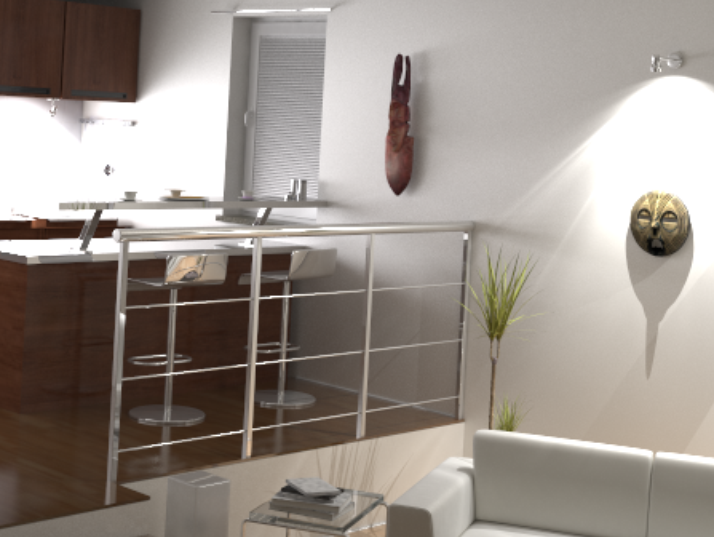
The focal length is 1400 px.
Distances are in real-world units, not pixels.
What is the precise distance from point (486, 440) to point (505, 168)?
1.85 metres

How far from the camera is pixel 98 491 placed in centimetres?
576

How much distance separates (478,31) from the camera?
738 cm

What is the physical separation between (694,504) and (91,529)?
92.3 inches

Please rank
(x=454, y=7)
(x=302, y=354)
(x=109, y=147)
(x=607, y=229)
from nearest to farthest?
(x=607, y=229)
(x=454, y=7)
(x=302, y=354)
(x=109, y=147)

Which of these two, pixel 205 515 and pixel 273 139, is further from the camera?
pixel 273 139

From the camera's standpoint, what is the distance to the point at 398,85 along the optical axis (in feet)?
25.2

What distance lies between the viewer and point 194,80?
900 cm

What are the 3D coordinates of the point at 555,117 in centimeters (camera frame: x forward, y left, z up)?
(707, -100, 77)

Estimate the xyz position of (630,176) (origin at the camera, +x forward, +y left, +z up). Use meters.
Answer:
(6.79, -1.32, 0.45)

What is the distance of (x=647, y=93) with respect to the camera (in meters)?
6.70

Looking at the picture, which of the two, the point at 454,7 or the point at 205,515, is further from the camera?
the point at 454,7

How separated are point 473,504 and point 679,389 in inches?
52.9

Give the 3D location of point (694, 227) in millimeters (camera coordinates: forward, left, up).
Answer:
(6568, -1560, 197)

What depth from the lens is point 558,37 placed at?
7.03m

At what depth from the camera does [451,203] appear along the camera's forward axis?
24.8 ft

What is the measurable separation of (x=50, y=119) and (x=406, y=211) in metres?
3.15

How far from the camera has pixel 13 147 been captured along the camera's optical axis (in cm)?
948

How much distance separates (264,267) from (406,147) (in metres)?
1.14

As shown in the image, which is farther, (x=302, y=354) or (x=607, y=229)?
(x=302, y=354)

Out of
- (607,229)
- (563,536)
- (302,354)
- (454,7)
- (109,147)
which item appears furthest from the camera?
(109,147)

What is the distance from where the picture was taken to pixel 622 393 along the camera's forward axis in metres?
6.89

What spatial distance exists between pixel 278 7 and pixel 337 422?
265 centimetres
